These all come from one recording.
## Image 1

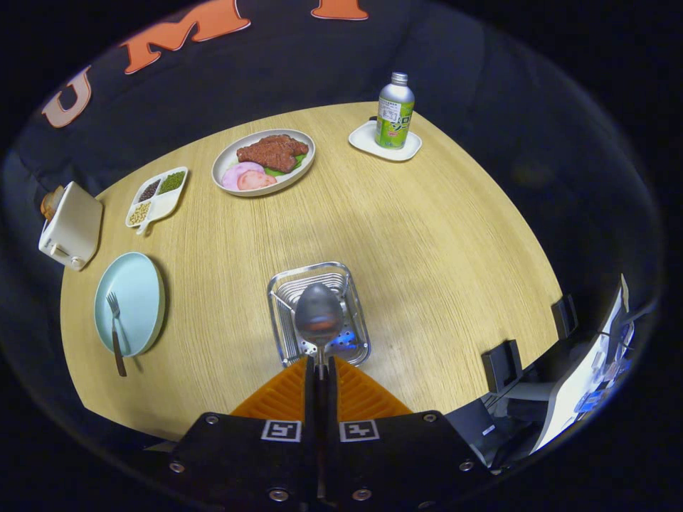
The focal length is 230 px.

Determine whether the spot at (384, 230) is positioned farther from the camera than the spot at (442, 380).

yes

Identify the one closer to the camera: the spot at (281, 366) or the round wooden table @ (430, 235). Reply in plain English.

I'd say the spot at (281, 366).

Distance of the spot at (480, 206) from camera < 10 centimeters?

no

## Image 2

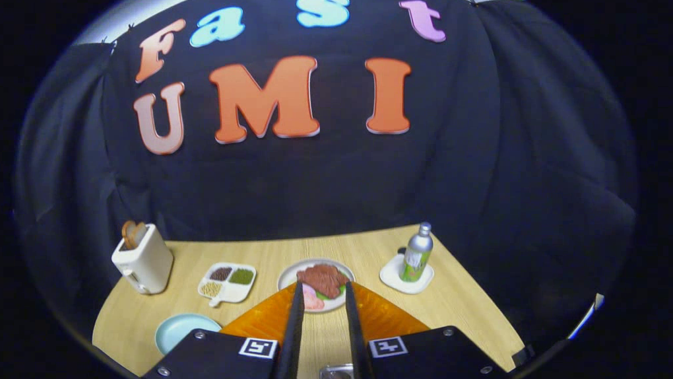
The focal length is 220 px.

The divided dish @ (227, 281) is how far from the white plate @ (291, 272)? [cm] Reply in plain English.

Approximately 19.0 centimeters.

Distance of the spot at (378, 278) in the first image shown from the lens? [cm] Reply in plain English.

Estimated at 30.1 centimeters.

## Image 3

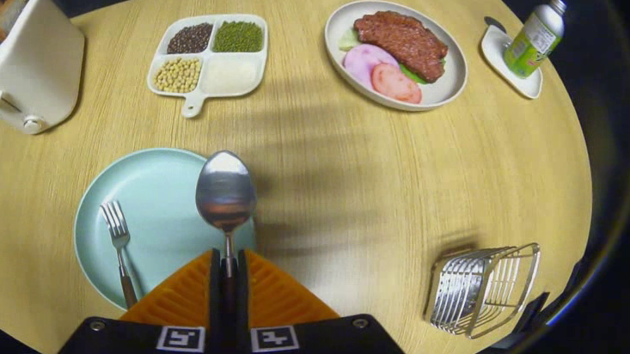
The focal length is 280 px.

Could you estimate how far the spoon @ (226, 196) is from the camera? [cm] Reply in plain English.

It's about 14.5 centimeters away.

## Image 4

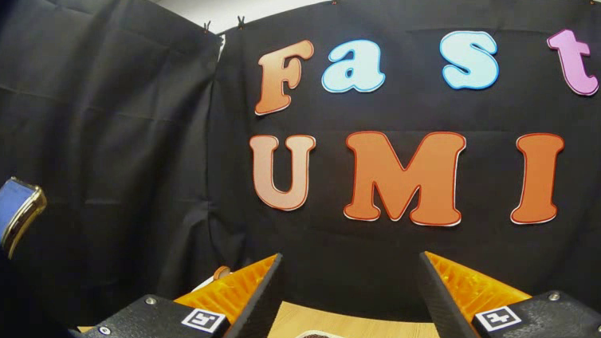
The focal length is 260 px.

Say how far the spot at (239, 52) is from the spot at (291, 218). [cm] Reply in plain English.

Estimated: 87.0 centimeters.

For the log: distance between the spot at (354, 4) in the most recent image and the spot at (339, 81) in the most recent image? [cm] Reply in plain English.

That's roughly 38.3 centimeters.

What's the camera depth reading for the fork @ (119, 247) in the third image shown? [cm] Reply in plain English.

I'd estimate 24.5 centimeters.

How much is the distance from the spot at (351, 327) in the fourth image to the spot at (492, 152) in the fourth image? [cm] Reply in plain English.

~71.3 centimeters

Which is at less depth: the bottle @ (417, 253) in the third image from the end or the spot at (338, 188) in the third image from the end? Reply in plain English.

I'd say the bottle @ (417, 253) in the third image from the end.

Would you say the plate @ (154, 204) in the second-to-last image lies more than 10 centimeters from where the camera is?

yes

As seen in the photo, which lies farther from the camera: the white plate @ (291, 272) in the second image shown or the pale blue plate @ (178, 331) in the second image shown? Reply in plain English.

The white plate sits farther back.

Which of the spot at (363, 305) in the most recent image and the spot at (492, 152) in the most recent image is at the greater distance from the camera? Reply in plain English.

Looks like the spot at (363, 305) in the most recent image.

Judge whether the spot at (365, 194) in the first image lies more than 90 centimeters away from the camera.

no

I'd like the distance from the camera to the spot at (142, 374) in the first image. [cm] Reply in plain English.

The camera is 22.6 centimeters from the spot at (142, 374) in the first image.

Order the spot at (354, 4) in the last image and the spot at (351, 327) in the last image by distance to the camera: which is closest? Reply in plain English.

I'd say the spot at (351, 327) in the last image.

